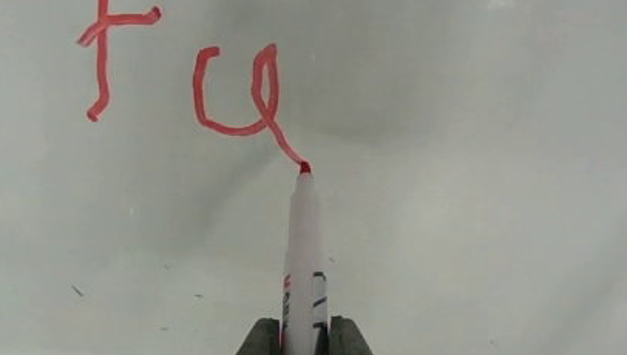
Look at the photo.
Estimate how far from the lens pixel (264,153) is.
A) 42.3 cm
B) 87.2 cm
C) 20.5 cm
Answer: C)
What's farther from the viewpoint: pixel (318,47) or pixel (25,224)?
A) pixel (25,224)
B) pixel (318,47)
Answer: A)
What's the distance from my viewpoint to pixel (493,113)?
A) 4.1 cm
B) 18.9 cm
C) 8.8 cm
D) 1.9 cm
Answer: B)
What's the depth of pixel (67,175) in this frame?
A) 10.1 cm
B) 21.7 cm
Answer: B)
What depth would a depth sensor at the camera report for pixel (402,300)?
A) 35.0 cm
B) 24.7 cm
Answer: B)
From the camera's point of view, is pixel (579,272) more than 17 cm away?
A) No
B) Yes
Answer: B)
